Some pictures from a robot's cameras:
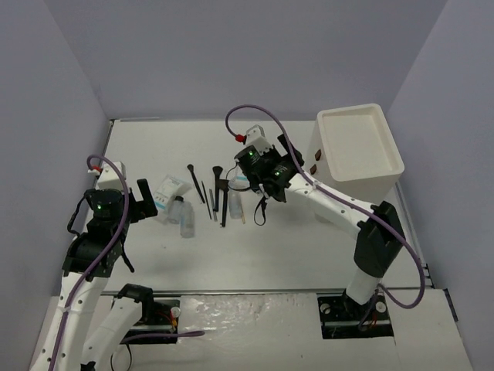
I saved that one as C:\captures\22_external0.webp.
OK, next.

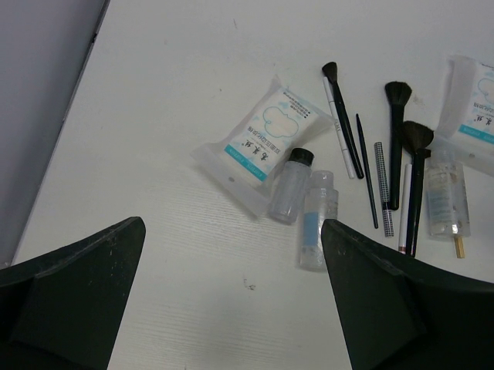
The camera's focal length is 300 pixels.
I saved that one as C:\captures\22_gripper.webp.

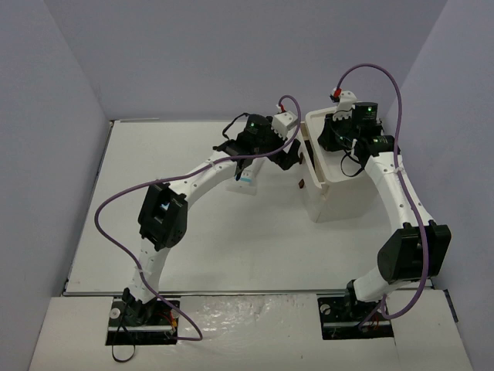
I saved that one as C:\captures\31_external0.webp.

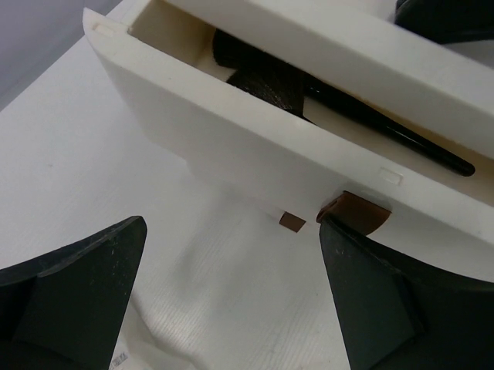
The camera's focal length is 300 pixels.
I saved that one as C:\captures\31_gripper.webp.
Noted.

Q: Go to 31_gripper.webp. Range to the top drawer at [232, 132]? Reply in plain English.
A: The z-distance from the camera to the top drawer at [232, 132] is 11.2 cm.
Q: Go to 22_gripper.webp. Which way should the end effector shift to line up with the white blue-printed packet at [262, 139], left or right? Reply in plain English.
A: To bring the tool in line with the white blue-printed packet at [262, 139], nudge it right.
